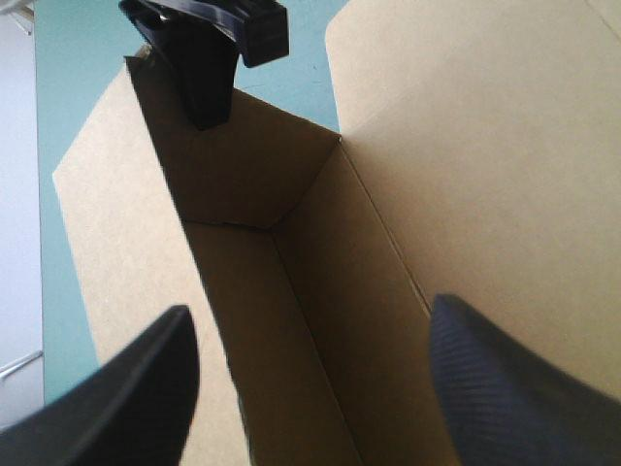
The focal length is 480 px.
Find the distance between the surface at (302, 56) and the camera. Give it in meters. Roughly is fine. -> Maybe 0.42 meters.
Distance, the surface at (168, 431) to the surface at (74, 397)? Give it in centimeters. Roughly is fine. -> approx 3 centimeters
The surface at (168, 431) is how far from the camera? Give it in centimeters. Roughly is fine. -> Estimated at 10 centimeters.
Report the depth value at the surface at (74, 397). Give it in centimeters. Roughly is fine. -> Around 8 centimeters.
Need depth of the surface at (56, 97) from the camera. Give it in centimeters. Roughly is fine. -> About 68 centimeters.
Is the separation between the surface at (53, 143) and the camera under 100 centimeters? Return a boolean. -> true
